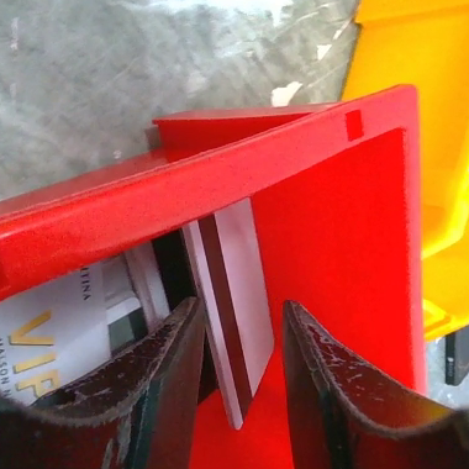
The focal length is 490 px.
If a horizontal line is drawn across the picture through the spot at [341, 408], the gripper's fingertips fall above it.
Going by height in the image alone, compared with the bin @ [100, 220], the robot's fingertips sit lower.
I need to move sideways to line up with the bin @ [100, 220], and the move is 2.5 cm to the left.
